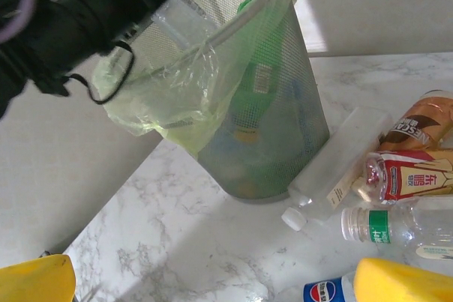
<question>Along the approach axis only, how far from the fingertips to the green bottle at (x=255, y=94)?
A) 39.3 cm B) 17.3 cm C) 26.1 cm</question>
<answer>C</answer>
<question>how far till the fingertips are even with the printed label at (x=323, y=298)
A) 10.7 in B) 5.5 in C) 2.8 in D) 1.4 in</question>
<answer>B</answer>
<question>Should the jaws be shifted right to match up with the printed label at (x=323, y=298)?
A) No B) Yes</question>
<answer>B</answer>
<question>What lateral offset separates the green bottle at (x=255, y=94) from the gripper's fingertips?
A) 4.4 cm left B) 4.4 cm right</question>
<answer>B</answer>
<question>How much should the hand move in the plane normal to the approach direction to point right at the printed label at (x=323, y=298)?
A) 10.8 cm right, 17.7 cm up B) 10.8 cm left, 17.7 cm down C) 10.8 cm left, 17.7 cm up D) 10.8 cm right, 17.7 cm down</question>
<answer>D</answer>
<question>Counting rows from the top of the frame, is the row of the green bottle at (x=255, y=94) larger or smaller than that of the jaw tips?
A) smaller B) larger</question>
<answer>A</answer>
